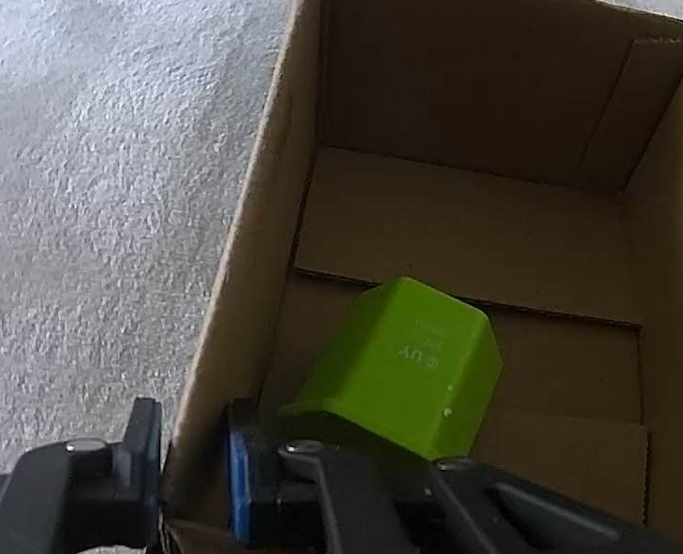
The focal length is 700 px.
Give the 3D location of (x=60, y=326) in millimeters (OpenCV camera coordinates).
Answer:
(-100, 18, 235)

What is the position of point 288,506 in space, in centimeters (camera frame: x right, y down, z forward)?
(-0.7, 3.3, 9.6)

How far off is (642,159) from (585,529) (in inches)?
8.31

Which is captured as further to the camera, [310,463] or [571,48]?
[571,48]

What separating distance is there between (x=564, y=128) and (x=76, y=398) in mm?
200

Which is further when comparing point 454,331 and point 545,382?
point 545,382

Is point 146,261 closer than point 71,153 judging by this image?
Yes

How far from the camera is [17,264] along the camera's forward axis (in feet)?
0.82

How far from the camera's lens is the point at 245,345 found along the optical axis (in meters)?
0.17

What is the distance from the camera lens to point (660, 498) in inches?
7.76

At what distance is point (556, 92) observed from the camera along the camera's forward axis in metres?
0.24

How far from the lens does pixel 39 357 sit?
8.95 inches

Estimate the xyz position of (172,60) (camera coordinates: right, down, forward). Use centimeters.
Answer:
(-8.1, -10.8, 32.6)

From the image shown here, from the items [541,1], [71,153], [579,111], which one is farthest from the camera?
[71,153]

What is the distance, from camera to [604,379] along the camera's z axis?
9.10 inches

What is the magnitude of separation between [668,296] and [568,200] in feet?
0.21

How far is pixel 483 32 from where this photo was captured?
22.1cm

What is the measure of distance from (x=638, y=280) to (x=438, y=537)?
19.1cm

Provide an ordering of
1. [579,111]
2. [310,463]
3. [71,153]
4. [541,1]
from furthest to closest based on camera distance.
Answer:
[71,153] > [579,111] > [541,1] > [310,463]

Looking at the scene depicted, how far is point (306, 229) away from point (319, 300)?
29mm

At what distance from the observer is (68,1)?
0.36m

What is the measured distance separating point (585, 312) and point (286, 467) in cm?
16.9

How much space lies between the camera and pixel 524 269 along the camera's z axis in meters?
0.25
